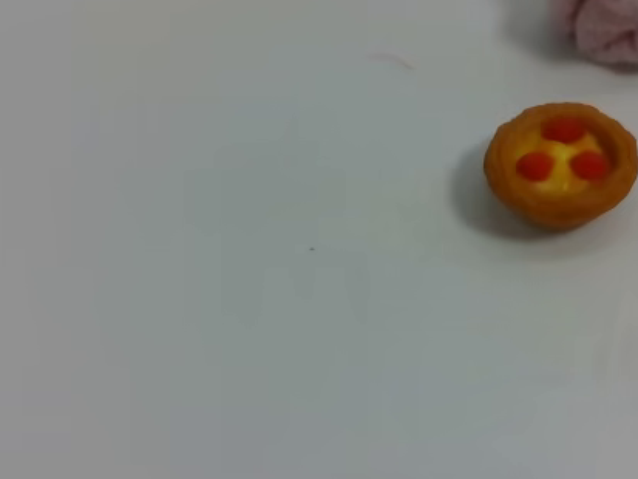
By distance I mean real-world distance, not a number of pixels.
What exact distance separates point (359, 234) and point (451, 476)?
5.49 inches

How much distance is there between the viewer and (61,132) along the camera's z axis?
55.4cm

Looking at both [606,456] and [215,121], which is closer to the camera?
[606,456]

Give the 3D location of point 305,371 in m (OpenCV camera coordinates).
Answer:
(-0.006, 0.061, 0.433)

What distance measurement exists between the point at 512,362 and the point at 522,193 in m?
0.08

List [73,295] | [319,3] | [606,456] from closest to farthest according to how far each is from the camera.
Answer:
[606,456] < [73,295] < [319,3]

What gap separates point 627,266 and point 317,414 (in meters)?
0.17

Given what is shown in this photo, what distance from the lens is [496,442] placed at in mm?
400

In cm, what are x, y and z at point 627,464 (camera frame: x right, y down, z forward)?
(12.8, 9.3, 38.7)

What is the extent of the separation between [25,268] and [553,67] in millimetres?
312

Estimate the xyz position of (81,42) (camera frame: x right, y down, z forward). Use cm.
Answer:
(-15.0, -12.5, 60.6)

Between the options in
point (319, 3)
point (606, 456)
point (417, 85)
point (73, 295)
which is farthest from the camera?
point (319, 3)

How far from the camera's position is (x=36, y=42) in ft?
2.00

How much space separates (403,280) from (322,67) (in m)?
0.17

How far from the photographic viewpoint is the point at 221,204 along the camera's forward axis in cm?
50.4

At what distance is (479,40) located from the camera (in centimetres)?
56.4

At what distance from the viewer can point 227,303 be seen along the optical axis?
46.2cm

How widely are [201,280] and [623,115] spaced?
0.806 ft

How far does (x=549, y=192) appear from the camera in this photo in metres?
0.44

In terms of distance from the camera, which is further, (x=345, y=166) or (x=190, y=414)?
(x=345, y=166)

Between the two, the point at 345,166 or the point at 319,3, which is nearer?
the point at 345,166

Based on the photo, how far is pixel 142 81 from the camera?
1.886 feet

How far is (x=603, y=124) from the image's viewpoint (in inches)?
18.19
